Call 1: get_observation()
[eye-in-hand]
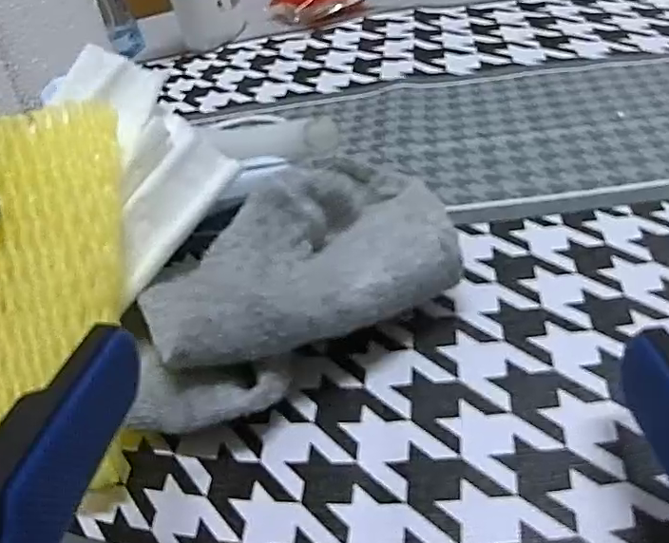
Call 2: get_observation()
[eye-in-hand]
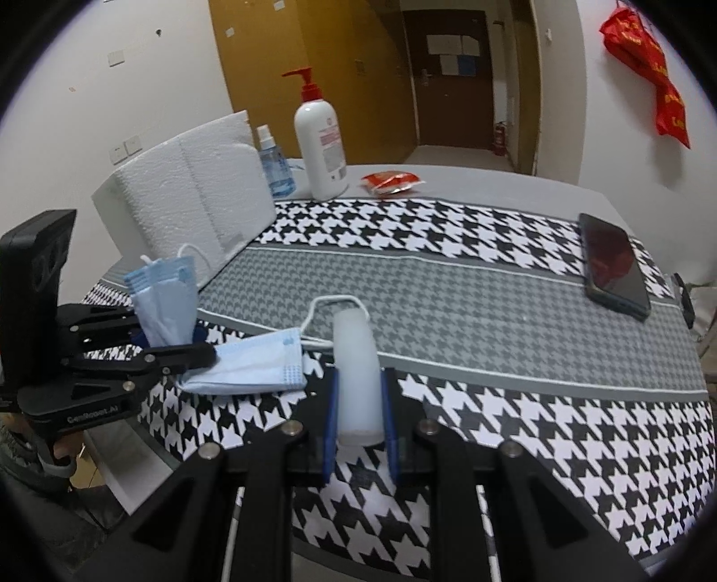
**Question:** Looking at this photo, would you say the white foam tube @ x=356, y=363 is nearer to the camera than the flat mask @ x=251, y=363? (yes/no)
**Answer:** Yes.

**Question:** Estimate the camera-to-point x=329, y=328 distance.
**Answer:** About 20.2 centimeters.

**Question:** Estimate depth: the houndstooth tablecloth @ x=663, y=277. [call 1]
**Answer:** About 15.1 centimeters.

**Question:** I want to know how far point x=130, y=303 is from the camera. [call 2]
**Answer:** About 28.6 centimeters.

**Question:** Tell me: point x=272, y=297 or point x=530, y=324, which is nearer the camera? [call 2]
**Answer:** Point x=530, y=324.

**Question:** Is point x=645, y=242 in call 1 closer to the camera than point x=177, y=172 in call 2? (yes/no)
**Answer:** Yes.

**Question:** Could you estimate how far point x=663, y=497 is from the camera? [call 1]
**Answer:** About 10.6 centimeters.

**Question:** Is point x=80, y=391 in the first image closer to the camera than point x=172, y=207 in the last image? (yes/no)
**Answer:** Yes.

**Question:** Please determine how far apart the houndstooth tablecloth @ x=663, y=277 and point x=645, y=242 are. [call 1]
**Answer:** About 1.6 centimeters.

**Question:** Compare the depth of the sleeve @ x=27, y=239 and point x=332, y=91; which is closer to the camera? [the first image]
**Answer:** The sleeve @ x=27, y=239.

